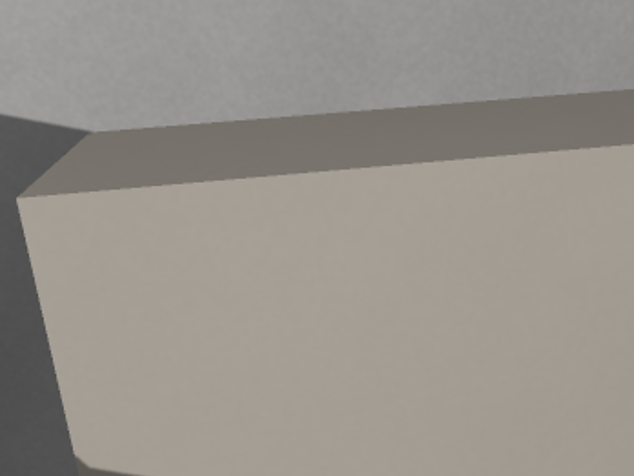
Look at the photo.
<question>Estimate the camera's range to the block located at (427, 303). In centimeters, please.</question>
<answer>7.5 cm.</answer>
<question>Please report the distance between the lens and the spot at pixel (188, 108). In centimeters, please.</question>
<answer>9.4 cm.</answer>
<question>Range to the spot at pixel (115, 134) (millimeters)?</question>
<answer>93 mm.</answer>
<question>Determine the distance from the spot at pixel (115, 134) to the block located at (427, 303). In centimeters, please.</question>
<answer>4.0 cm.</answer>
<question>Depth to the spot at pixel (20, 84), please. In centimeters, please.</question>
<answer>9.3 cm.</answer>
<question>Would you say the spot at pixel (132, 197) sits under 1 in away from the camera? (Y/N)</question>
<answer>N.</answer>
